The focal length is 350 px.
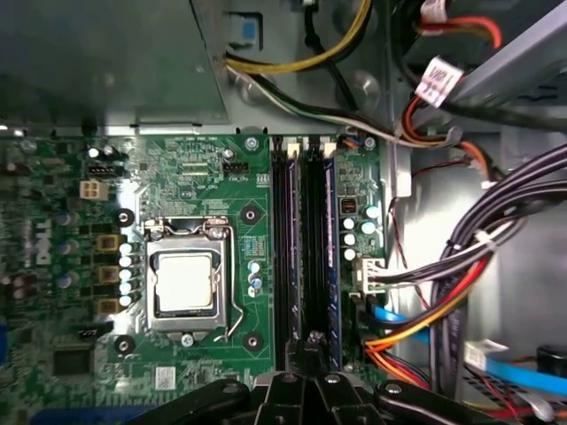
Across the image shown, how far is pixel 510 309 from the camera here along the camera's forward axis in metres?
0.24

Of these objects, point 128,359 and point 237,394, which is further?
point 128,359

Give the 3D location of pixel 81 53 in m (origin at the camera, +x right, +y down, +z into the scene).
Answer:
(-0.076, -0.063, 0.132)

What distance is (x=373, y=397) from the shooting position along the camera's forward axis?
0.10m

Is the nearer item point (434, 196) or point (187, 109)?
point (187, 109)

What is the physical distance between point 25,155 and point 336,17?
21.4 centimetres

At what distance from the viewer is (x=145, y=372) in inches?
8.06

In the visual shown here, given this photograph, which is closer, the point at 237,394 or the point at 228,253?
the point at 237,394

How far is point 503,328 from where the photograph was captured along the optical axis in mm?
237

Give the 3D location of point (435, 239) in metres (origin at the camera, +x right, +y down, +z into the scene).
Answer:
(0.103, 0.015, 0.235)

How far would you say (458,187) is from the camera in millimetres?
237

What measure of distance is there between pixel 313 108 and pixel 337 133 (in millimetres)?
22

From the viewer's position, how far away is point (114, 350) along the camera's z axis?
0.20m

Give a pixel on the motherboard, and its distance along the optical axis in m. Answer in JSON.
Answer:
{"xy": [203, 177], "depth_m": 0.213}

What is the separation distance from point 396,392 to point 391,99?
185 millimetres

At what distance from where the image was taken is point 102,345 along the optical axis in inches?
8.04

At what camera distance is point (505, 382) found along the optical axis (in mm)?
175
